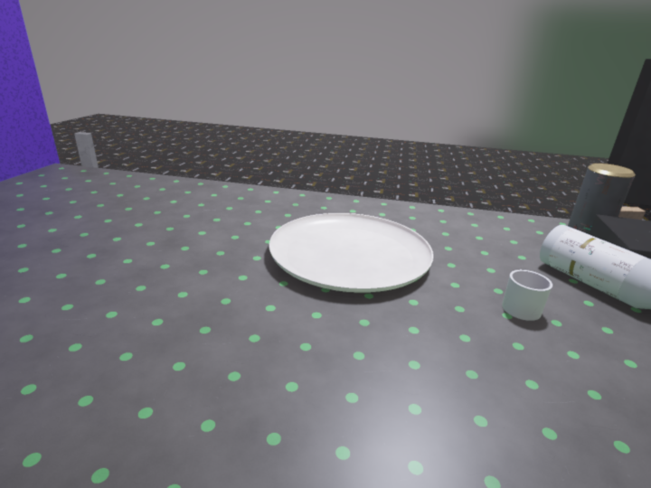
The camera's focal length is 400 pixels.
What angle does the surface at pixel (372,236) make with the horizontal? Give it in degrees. 1 degree
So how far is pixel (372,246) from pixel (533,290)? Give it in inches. 9.5 in
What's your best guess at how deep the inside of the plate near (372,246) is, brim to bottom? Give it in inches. 0.7 in
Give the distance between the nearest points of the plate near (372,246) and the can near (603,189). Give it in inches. 11.4 in
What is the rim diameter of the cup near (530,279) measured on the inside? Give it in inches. 1.7 in
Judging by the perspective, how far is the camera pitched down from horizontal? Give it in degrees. 27 degrees
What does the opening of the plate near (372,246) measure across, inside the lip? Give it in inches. 9.3 in
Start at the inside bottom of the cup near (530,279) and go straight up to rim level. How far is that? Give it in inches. 1.5 in
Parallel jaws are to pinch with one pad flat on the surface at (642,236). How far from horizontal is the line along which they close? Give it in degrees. 90 degrees
